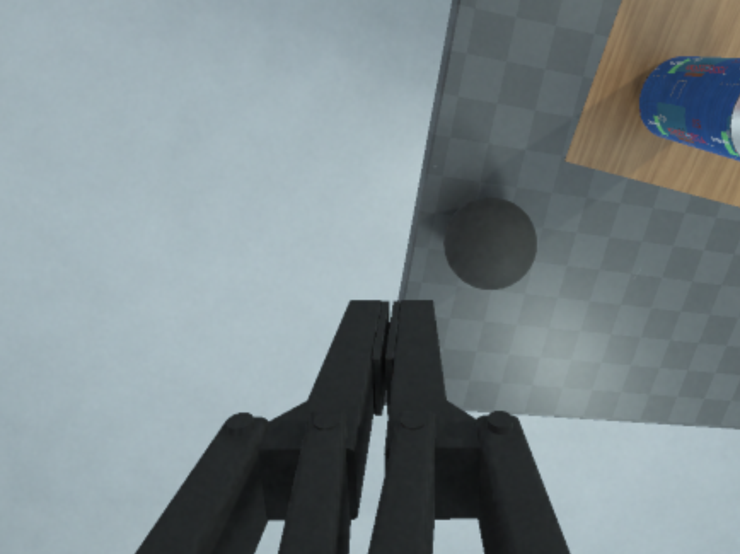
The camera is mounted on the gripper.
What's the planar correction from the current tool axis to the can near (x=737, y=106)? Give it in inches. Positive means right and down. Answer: [+7.9, -1.8]
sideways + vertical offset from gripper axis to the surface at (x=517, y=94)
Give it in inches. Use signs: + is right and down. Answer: [+3.3, -1.9]
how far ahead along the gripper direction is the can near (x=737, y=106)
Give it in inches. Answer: 7.8
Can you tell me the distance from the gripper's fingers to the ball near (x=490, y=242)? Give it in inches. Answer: 9.6
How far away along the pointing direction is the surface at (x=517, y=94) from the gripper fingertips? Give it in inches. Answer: 11.9
